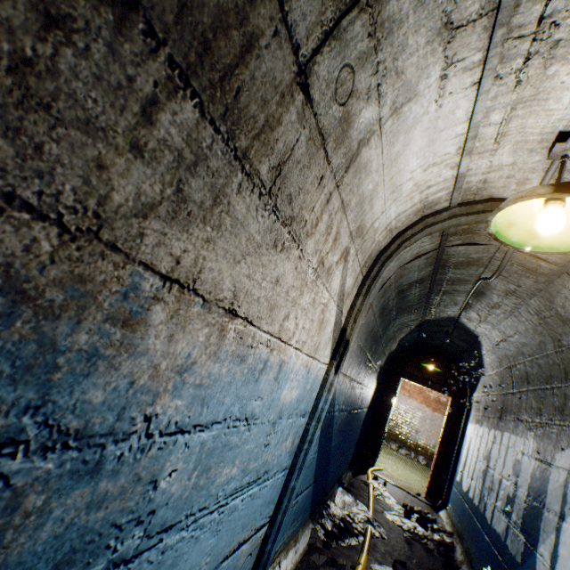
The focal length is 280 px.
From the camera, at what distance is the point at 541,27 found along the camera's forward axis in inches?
41.9

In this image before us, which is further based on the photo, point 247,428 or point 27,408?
point 247,428

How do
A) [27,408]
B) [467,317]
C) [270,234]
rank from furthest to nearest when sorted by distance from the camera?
1. [467,317]
2. [270,234]
3. [27,408]

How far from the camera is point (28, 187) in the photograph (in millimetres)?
369

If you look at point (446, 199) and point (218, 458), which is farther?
point (446, 199)

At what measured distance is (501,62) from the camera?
118 cm

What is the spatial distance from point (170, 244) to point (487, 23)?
1394 millimetres

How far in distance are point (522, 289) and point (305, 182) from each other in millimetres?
2822

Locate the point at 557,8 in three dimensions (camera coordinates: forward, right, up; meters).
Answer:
(1.01, 0.97, 0.98)

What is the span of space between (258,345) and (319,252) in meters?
0.50

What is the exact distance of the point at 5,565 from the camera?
0.47 m

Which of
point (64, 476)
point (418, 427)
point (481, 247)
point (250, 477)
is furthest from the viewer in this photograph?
point (418, 427)

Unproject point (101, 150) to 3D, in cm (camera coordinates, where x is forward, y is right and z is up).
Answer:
(43, -28, 20)

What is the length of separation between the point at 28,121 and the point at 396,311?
388cm

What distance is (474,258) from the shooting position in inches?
105

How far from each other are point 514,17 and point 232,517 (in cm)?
224

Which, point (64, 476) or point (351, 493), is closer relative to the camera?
point (64, 476)

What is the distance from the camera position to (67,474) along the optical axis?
52 cm

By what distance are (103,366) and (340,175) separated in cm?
105

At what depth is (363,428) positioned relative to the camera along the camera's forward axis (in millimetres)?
5645

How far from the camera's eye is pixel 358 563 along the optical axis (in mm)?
2688

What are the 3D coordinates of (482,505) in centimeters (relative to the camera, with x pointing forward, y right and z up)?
(360, 249, -278)

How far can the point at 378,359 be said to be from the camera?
181 inches
